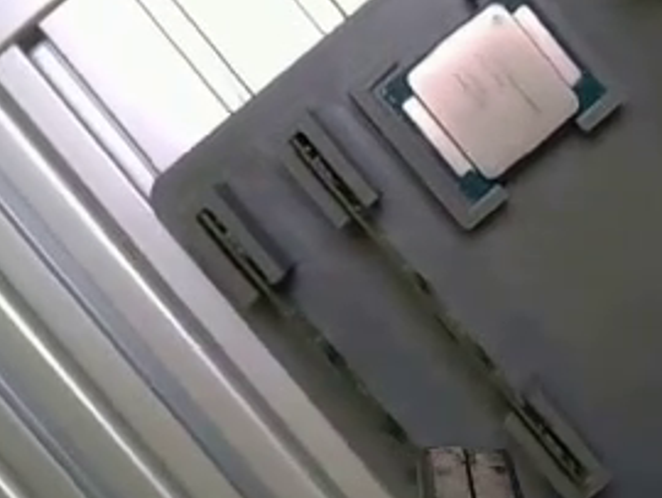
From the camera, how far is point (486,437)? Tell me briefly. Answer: Close to 31.0 cm.
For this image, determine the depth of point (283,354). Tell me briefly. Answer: 31.8 cm or so.
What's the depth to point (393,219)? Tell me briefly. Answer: Its depth is about 30.6 cm.
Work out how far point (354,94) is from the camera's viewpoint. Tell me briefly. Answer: Roughly 29.4 cm from the viewpoint.
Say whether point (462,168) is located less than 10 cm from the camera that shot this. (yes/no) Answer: No
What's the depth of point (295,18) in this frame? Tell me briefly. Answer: Around 31.2 cm.
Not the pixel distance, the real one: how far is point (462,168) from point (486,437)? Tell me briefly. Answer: Around 8.7 cm.
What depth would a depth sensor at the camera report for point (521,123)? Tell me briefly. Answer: The depth is 28.8 cm.
